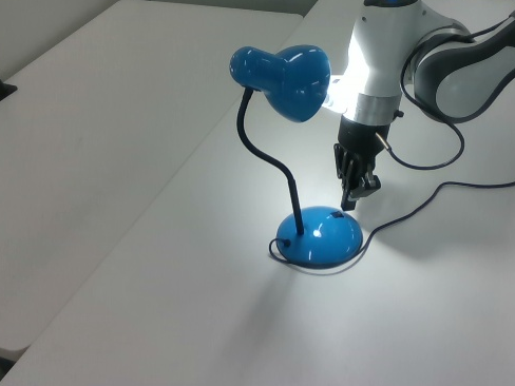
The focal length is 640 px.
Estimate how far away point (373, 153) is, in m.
0.95
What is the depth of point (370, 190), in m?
0.96
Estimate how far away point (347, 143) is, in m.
0.95
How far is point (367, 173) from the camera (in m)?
0.96
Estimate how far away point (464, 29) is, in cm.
87.4
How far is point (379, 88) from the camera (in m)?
0.88
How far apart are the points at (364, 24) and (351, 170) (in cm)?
23.5
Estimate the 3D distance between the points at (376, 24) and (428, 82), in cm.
10.7
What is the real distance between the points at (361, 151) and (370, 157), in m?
0.02
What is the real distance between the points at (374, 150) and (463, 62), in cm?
21.3
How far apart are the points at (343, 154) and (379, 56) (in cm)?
19.7
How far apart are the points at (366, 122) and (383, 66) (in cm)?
8.9
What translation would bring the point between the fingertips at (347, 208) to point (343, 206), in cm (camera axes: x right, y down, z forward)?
-0.8, -0.4, -1.4
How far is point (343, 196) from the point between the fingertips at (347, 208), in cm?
2.8
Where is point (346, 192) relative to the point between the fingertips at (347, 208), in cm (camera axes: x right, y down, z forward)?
-0.5, -2.8, -3.5
